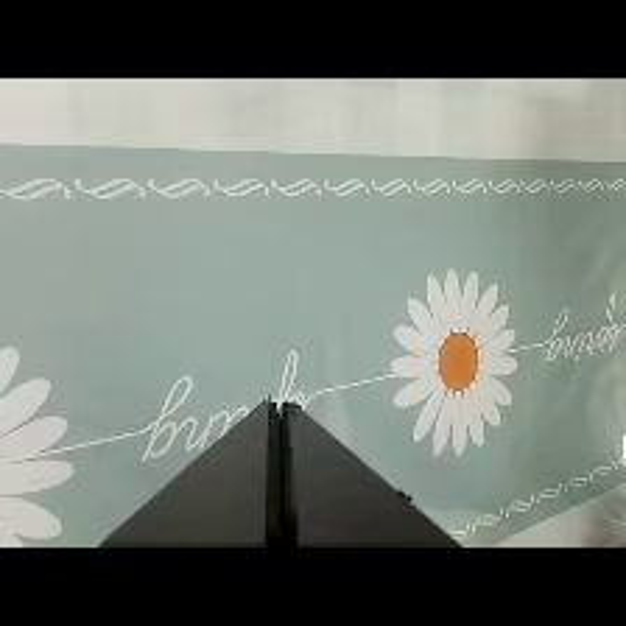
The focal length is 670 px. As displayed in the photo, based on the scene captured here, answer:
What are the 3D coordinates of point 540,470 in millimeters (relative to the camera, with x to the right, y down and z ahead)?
(181, 107, 488)

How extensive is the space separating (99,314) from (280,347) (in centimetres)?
10.0

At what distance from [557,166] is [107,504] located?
39.1 cm

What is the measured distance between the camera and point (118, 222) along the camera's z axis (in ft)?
1.014

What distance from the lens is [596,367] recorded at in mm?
526

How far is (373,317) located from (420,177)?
0.312 feet

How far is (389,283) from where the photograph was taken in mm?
404

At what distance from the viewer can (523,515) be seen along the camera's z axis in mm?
478

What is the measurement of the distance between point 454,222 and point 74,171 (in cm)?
24.3

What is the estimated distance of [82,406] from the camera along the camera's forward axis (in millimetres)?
301

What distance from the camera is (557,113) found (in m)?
0.494

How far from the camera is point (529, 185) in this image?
18.79 inches

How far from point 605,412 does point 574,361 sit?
0.059 metres

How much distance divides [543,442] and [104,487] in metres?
0.326

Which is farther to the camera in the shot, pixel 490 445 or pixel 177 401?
pixel 490 445

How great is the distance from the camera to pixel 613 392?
53.9cm

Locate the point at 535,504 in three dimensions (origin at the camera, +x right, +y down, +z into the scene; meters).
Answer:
(0.176, 0.131, 0.486)

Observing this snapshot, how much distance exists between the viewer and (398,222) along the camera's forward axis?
40.7 centimetres

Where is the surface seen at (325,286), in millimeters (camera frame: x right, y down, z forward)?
(19, -21, 377)

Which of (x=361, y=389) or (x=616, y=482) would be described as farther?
(x=616, y=482)

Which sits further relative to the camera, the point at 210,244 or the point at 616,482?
the point at 616,482
